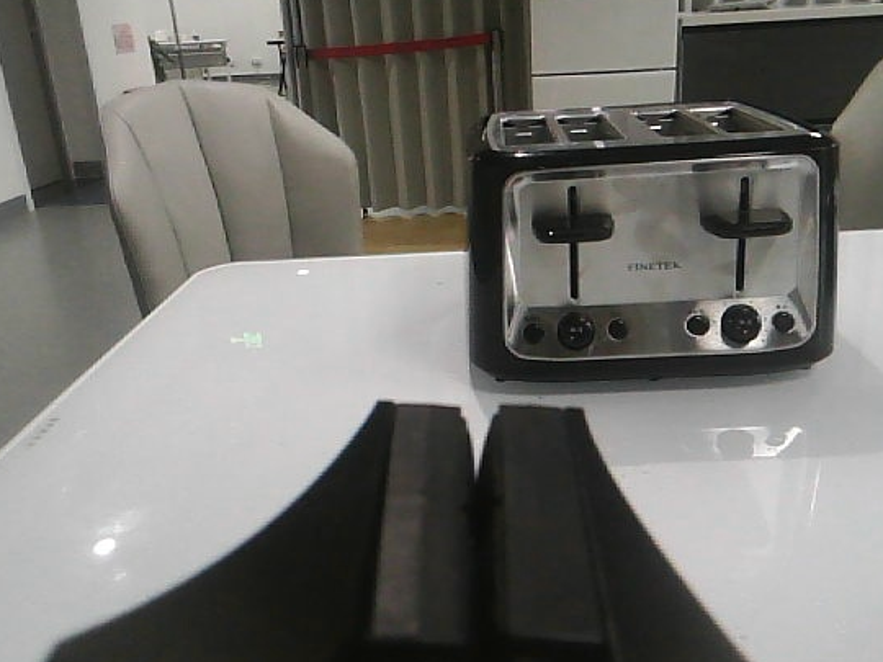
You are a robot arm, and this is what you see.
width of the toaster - 25.0cm.
